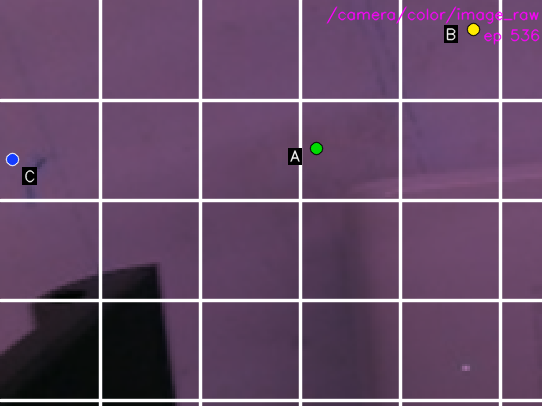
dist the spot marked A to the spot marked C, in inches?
roughly 1.9in
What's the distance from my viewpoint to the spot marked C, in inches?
5.3in, roughly.
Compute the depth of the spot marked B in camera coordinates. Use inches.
Estimated at 4.5in.
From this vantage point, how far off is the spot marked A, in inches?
The spot marked A sits about 4.7in away.
